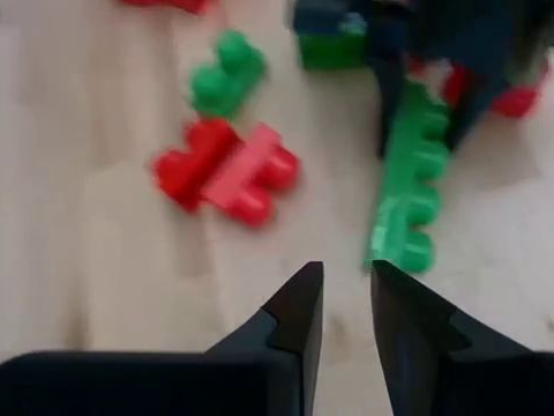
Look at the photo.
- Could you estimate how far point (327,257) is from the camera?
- 25.1 cm.
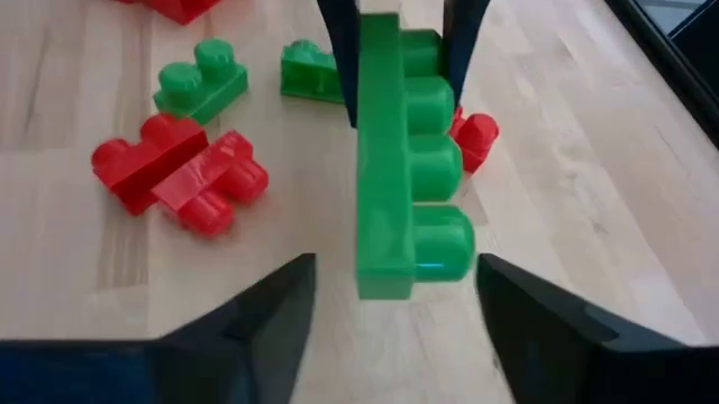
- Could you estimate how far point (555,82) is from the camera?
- 37.5 cm.
